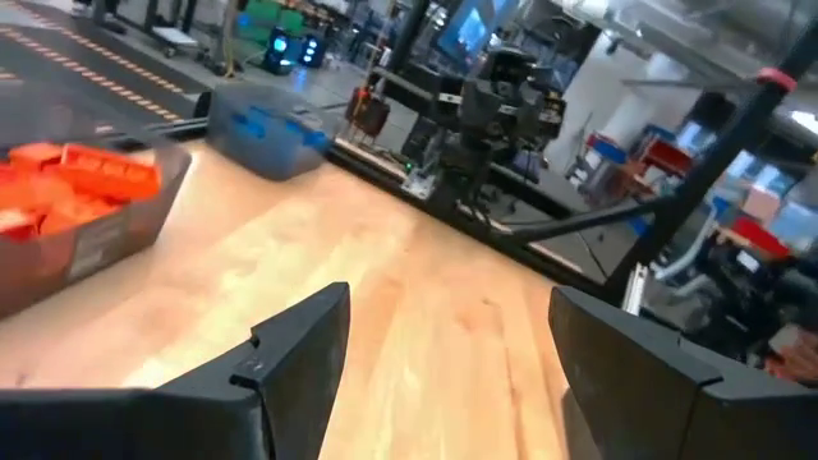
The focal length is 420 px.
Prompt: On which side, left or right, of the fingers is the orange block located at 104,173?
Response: left

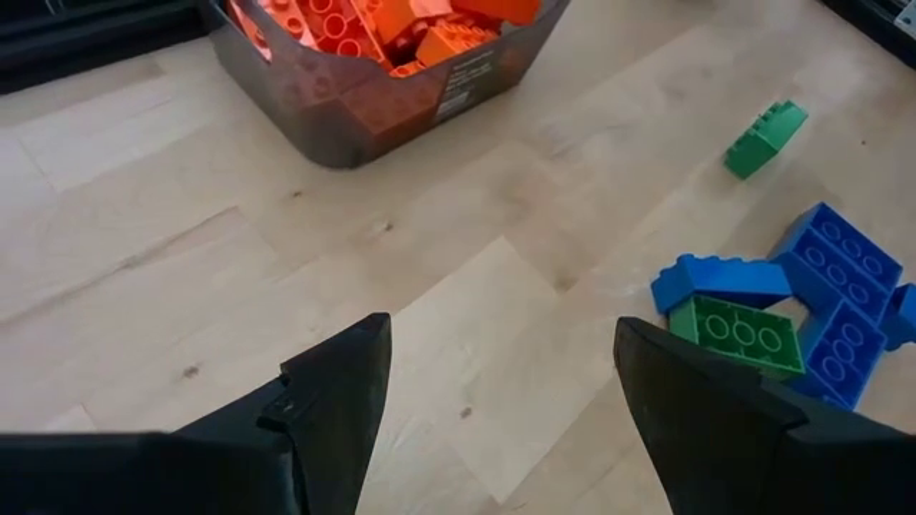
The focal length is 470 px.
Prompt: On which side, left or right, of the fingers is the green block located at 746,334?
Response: right

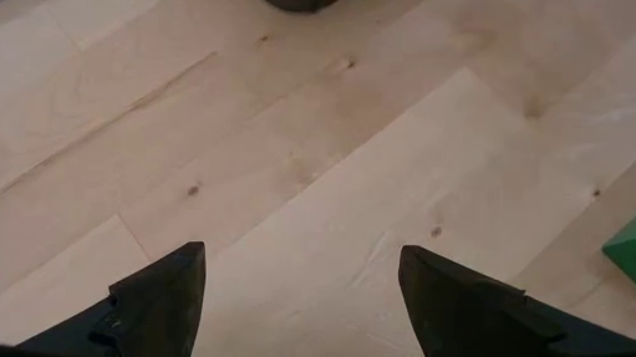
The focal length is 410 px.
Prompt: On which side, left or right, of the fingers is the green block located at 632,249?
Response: right

